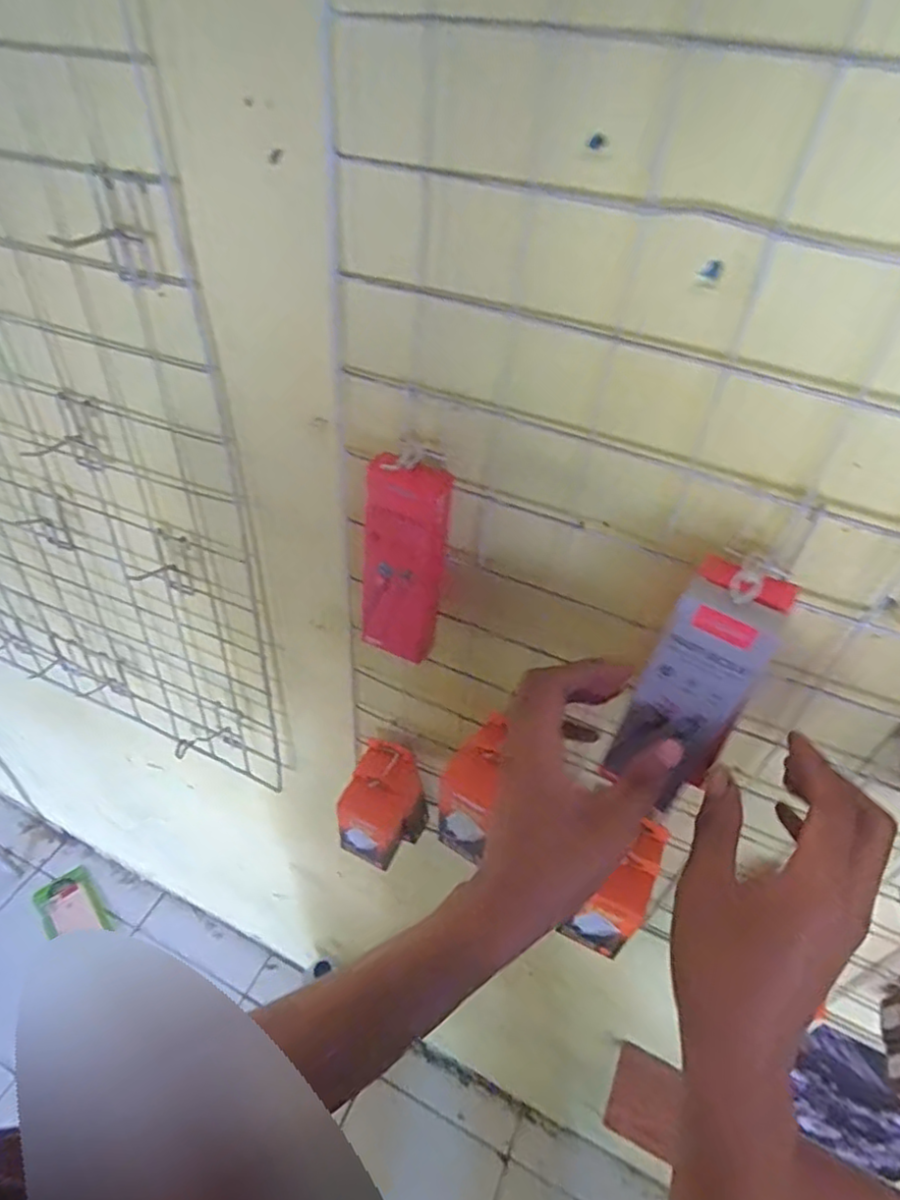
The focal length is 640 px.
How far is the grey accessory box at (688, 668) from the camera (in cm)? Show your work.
Edges: (777, 576), (657, 811)
Real span ≈ 15.1 cm
Apparent span = sqrt((777 - 657)^2 + (811 - 576)^2) = 264 px
Depth = focal length * real span / apparent span = 640 * 15.1 / 264 = 36.6 cm
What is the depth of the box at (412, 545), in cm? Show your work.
Edges: (419, 460), (400, 659)
Real span ≈ 13.9 cm
Apparent span = sqrt((419 - 400)^2 + (659 - 460)^2) = 200 px
Depth = focal length * real span / apparent span = 640 * 13.9 / 200 = 44.5 cm
